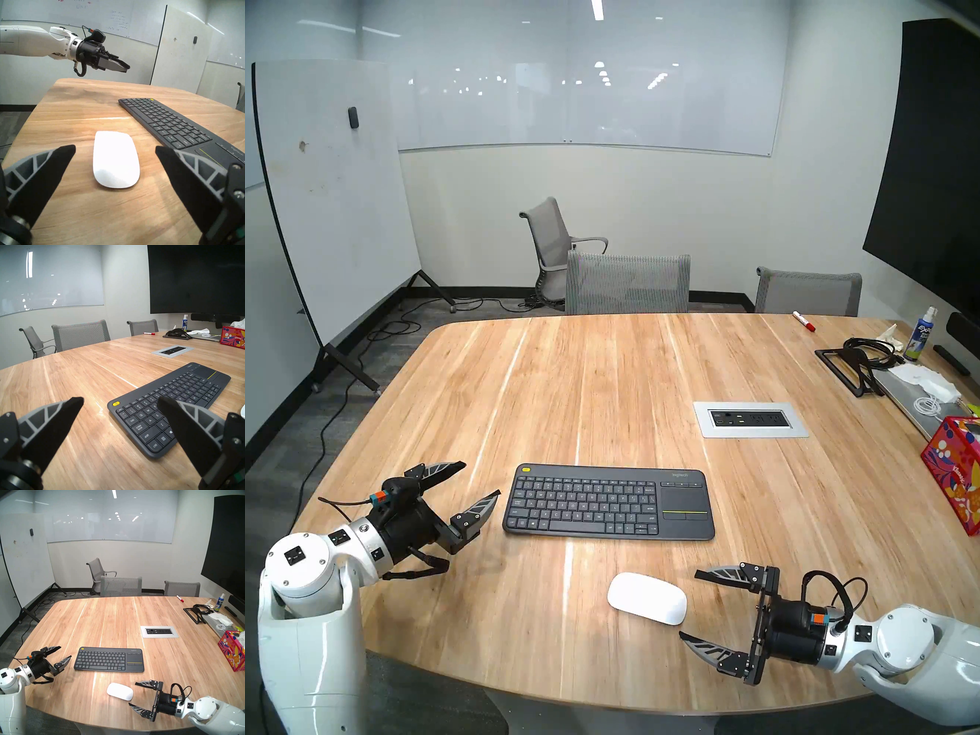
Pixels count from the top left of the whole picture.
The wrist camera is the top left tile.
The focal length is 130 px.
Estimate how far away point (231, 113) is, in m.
0.58
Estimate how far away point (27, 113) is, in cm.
182.5
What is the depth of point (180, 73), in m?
2.27
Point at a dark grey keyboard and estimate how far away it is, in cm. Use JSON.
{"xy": [178, 124], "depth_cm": 28.2}
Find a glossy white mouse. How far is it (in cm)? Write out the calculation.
Location: (115, 159)
Edge pixels: (93, 159), (138, 159)
Size in the image = 138 - 93 = 45 px
Real size ~ 6.1 cm
Distance from the camera = focal length * real size / size in the image = 130 * 6.1 / 45 = 17.6 cm
